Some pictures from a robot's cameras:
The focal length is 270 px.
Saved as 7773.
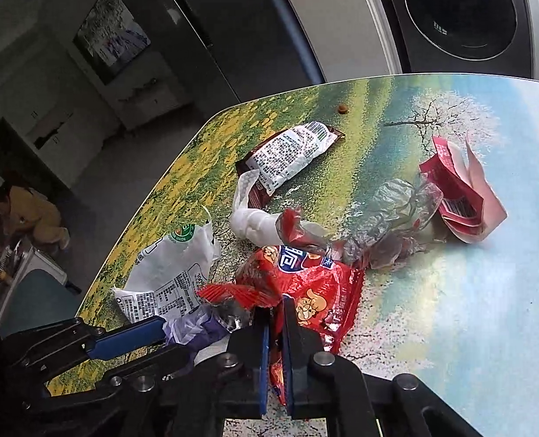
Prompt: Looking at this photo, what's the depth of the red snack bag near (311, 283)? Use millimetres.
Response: Maybe 127 mm.

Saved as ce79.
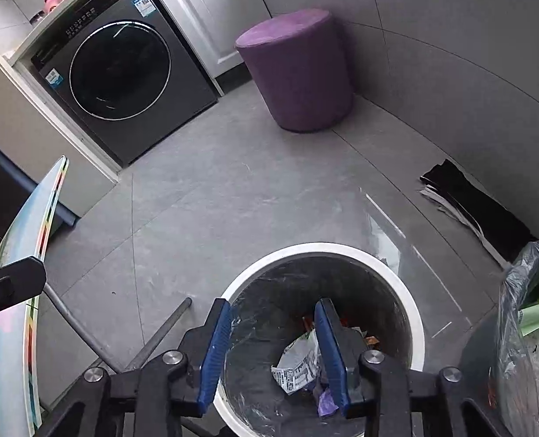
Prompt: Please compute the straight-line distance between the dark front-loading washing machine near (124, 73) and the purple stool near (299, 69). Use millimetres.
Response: I'd say 808 mm.

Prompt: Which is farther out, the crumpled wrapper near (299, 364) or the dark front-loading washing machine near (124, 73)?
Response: The dark front-loading washing machine is the more distant one.

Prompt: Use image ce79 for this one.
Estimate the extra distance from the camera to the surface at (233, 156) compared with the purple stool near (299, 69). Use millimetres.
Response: That's about 270 mm.

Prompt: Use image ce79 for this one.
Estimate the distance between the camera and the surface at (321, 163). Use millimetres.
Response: Looks like 757 mm.

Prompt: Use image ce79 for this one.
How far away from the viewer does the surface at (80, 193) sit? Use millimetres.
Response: I'd say 1167 mm.

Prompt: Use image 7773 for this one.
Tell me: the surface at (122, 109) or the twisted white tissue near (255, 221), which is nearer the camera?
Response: It looks like the twisted white tissue near (255, 221) is nearer.

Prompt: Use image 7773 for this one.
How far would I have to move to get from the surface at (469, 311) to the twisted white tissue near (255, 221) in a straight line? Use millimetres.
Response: Approximately 150 mm.

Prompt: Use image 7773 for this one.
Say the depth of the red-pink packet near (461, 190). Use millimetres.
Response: Estimated at 133 mm.

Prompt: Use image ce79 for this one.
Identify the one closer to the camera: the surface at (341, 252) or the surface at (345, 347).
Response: Going with the surface at (345, 347).

